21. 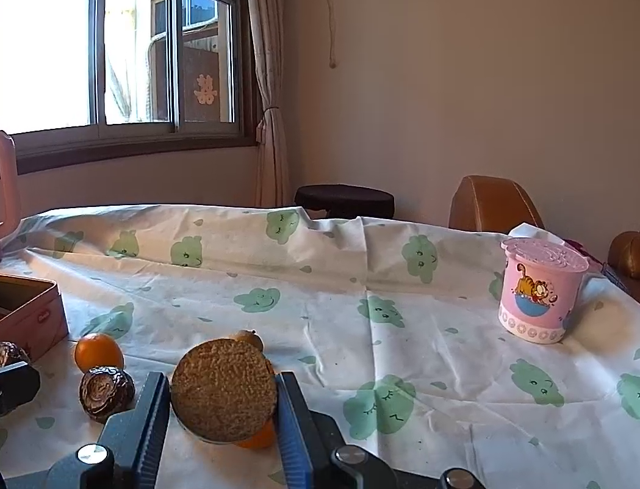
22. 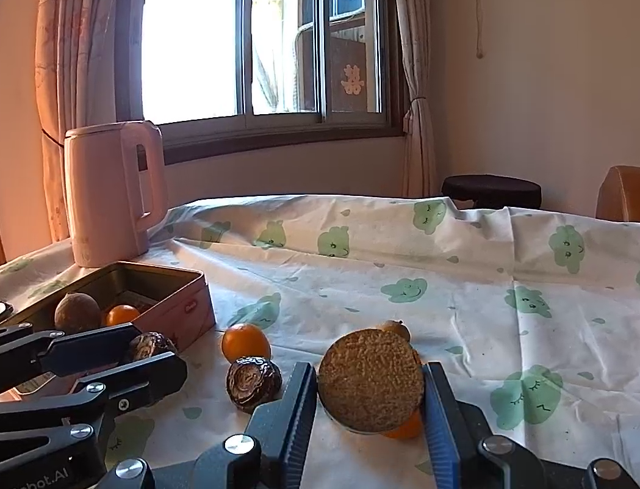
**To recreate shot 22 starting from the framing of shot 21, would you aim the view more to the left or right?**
left

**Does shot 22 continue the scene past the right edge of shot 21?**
no

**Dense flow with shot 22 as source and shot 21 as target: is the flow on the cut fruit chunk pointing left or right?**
left

